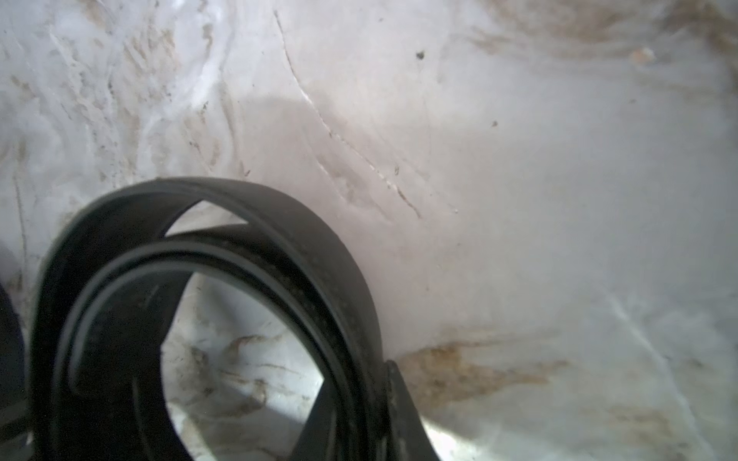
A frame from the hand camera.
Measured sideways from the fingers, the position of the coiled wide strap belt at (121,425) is 105 mm to the left.
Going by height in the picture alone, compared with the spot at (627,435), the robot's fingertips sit higher.
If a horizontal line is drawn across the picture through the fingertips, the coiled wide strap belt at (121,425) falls below it.
